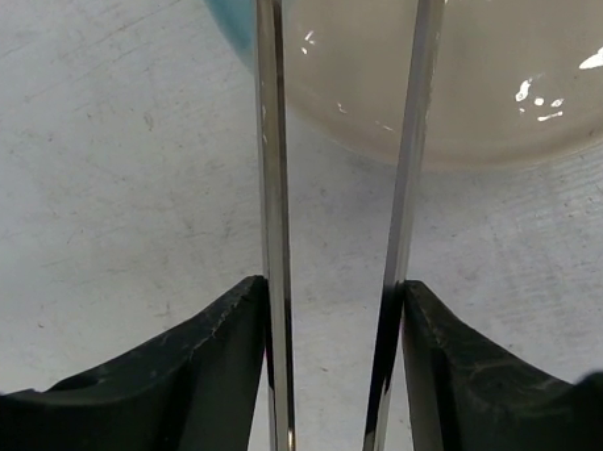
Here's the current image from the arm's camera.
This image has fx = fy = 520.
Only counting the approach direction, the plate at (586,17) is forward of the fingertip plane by 3.3 inches.
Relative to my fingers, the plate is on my right.
